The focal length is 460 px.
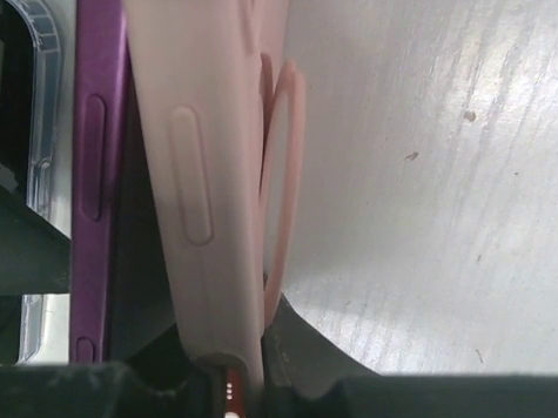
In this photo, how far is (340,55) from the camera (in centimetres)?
11.8

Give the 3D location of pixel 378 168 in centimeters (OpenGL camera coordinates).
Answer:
(2.7, 1.1, -12.8)

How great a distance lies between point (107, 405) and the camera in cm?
3.3

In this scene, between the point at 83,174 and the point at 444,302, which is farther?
the point at 444,302

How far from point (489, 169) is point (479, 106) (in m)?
0.017

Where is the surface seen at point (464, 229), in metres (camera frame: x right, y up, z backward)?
(0.051, -0.006, -0.131)

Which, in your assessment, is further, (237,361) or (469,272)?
(469,272)

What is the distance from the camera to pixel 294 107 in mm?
120

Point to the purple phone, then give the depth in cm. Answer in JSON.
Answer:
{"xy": [98, 120], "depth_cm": 6.5}

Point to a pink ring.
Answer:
(282, 179)

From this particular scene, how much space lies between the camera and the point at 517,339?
14.1cm

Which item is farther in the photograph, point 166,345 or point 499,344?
point 499,344

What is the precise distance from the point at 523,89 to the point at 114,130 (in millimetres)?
97

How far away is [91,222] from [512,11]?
0.333 ft

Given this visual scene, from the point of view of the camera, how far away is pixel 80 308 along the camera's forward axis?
8.0 centimetres

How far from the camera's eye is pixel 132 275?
8.1 cm

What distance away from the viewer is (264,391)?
7.7 centimetres

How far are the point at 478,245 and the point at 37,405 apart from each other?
0.125 m

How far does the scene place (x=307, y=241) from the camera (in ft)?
0.463
